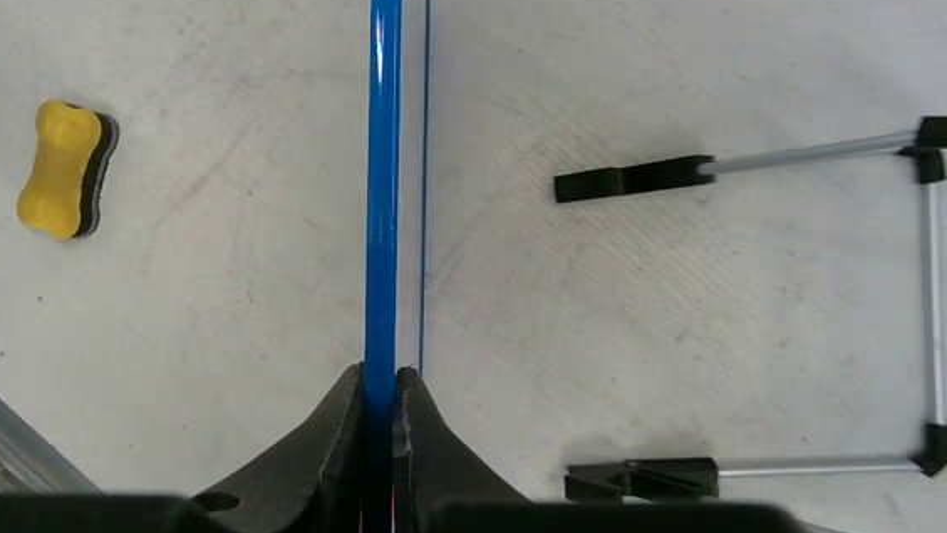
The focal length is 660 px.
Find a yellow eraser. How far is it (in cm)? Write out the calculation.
Position in the image: (77, 136)
Edge pixels: (51, 235), (82, 108)
Size in pixels = √((82 − 51)² + (235 − 108)²) = 131 px
Physical size ≈ 7.1 cm
Depth = focal length × physical size / size in pixels = 660 × 7.1 / 131 = 35.8 cm
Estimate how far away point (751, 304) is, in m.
0.317
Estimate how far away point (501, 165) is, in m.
0.331
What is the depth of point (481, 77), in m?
0.328
